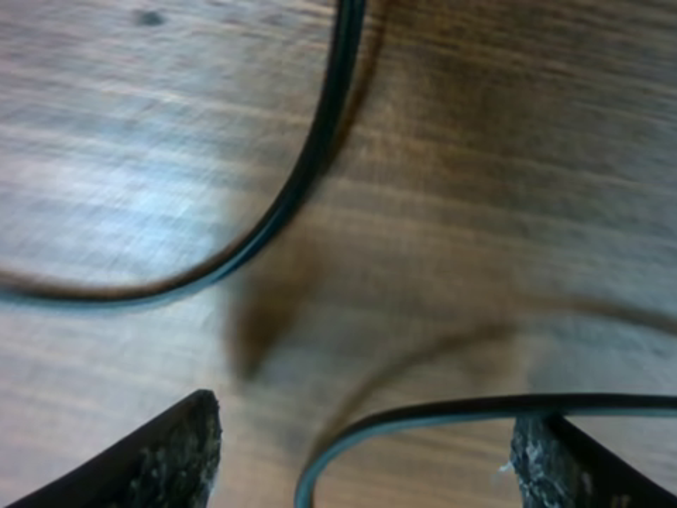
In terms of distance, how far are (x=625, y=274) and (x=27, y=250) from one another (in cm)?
11.6

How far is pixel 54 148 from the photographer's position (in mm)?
81

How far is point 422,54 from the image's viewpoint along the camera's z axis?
65mm

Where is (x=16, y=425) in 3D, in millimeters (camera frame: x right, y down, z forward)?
(-88, 47, 130)

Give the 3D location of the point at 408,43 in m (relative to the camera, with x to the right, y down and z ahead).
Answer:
(0.010, -0.030, 0.065)

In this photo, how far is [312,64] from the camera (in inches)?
2.69

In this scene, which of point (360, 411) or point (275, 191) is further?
point (360, 411)

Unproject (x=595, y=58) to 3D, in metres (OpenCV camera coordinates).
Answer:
(0.037, -0.028, 0.063)

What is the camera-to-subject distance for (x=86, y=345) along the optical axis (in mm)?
108

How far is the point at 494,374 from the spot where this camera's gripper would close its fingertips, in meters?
0.030

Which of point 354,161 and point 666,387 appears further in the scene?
point 666,387

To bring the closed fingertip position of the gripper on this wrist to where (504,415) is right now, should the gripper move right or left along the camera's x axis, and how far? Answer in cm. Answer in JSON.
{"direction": "right", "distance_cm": 3.2}

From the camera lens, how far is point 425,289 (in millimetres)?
89

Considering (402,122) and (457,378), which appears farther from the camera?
(457,378)

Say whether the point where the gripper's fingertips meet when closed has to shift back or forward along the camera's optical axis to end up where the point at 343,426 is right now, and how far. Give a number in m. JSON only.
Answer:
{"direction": "forward", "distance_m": 0.022}

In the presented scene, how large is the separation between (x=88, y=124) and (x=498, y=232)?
0.072 meters

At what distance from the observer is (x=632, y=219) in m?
0.076

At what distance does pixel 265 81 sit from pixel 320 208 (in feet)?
0.075

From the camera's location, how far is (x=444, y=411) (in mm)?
107

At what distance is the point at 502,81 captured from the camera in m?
0.066

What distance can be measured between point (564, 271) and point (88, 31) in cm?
8.8

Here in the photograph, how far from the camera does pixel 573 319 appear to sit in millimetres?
90

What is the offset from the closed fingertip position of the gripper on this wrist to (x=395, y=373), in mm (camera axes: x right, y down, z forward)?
(7, -7, 9)

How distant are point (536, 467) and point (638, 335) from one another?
3.6 cm

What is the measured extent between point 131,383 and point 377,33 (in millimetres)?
97
